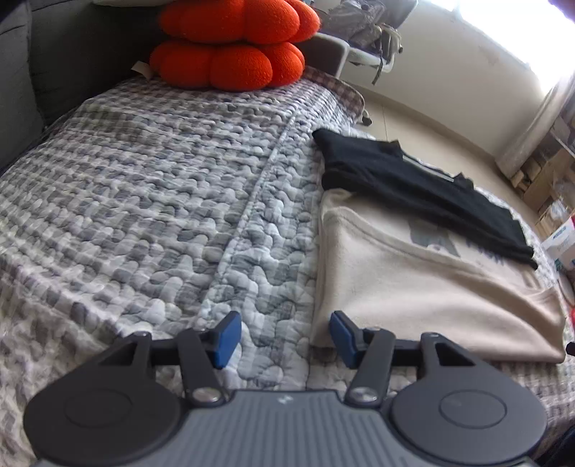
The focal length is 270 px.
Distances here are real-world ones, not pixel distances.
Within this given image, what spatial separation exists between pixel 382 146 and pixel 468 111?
222.0cm

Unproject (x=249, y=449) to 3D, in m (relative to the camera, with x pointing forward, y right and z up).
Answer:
(0.042, -0.007, -0.039)

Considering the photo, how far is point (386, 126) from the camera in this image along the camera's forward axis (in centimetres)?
161.0

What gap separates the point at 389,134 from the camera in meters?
1.526

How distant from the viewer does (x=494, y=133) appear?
5.570 ft

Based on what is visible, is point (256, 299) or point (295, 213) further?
point (295, 213)

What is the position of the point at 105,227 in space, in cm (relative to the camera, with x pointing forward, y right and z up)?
(22.6, -17.9, 2.6)

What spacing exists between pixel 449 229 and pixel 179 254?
31.7 cm

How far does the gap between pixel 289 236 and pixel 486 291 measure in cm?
23.6

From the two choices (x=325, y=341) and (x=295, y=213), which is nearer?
(x=325, y=341)

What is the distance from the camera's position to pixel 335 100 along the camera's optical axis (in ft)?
2.142

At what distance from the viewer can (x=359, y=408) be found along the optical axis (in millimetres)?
56

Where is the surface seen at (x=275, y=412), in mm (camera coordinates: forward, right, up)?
(54, -2, -36)

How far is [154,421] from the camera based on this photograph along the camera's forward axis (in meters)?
0.046

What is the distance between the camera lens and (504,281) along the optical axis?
259 mm

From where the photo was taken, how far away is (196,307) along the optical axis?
194 millimetres

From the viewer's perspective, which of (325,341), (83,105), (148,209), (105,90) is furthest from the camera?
(105,90)

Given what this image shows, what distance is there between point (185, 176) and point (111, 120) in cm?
22.2

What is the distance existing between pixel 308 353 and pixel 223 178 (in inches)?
8.53

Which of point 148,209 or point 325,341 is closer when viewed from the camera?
point 325,341

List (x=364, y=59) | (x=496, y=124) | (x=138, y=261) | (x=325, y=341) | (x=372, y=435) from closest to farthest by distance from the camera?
1. (x=372, y=435)
2. (x=325, y=341)
3. (x=138, y=261)
4. (x=364, y=59)
5. (x=496, y=124)

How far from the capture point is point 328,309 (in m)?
0.182

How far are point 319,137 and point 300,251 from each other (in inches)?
7.46
